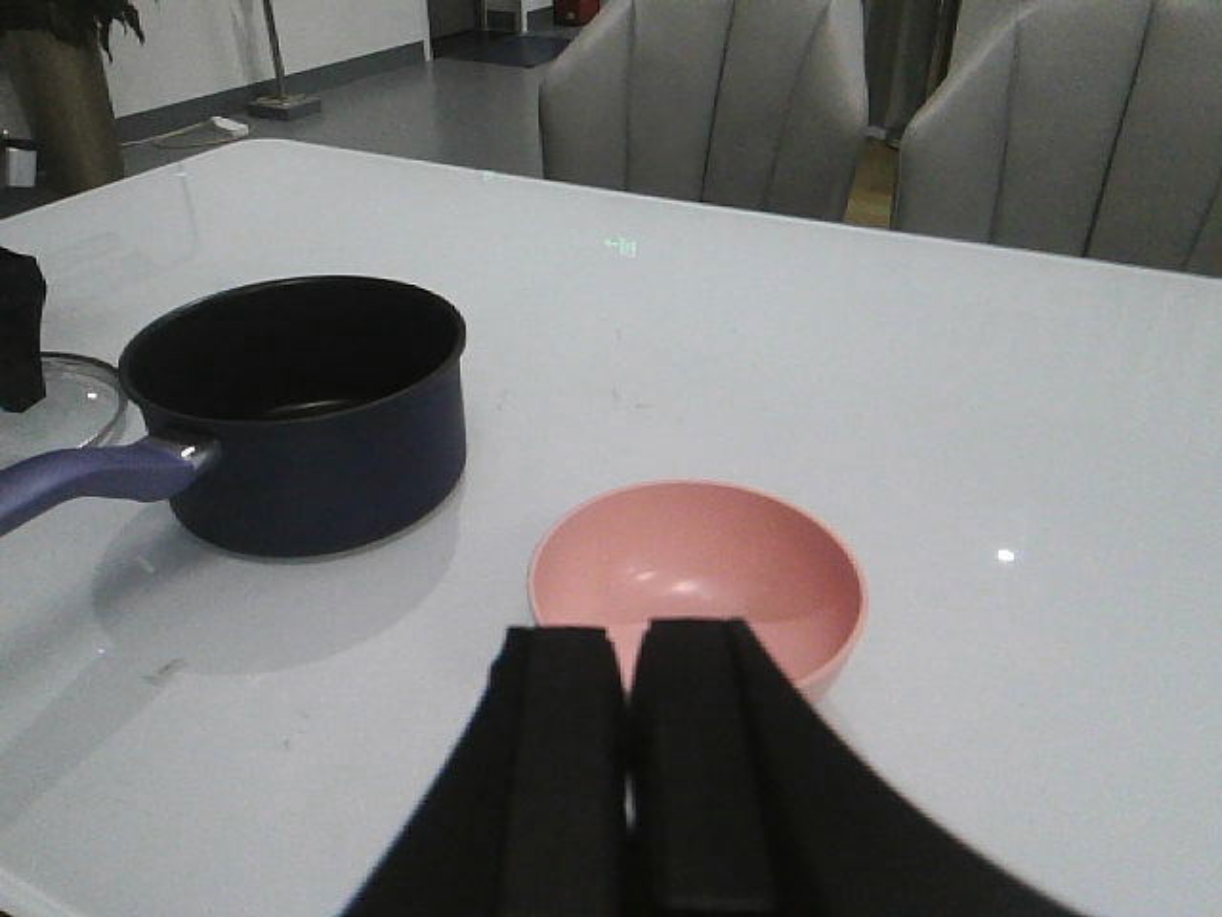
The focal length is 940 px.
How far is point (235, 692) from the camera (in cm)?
39.8
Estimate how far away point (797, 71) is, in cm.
128.6
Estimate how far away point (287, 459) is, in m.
0.430
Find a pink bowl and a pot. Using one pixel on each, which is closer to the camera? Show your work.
Pink bowl: pixel (669, 549), depth ≈ 43.8 cm
Pot: pixel (298, 400), depth ≈ 58.0 cm
Depths: 43.8 < 58.0
Answer: pink bowl
